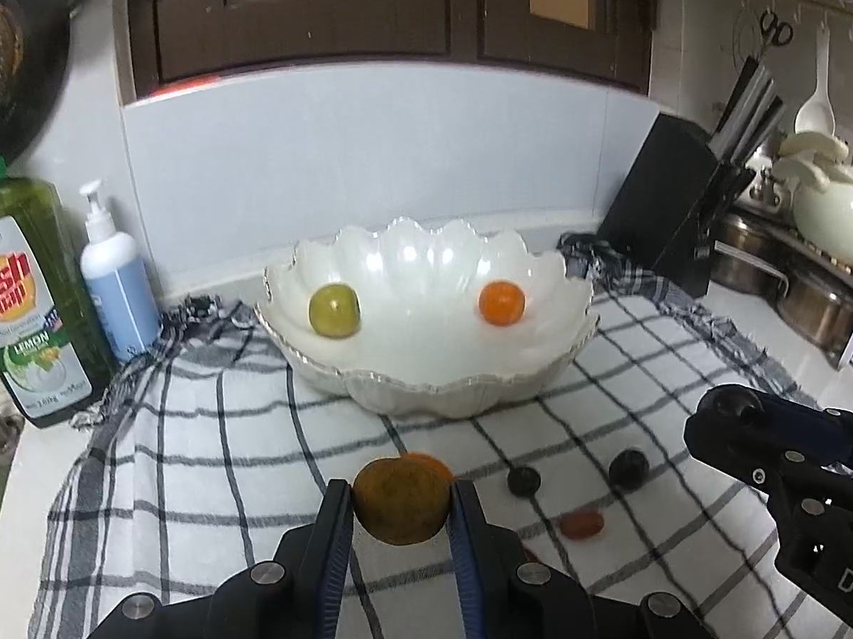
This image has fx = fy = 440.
(1) Would choosing the green dish-soap bottle at column 35, row 323 be an error if the request was for whichever of the green dish-soap bottle at column 35, row 323 and the black knife block at column 666, row 205 is further right in the image?
Solution: yes
(2) Say someone nudges the black knife block at column 666, row 205 straight toward the middle of the picture. Would it slide left or right?
Solution: left
(3) If this image were mirrored top-to-bottom, would the green fruit at column 335, row 313 then be to the right or left of the green dish-soap bottle at column 35, row 323?
Solution: right
(4) Pulled directly away from the camera, would the black knife block at column 666, row 205 lead the way ahead of the green dish-soap bottle at column 35, row 323?
Solution: yes
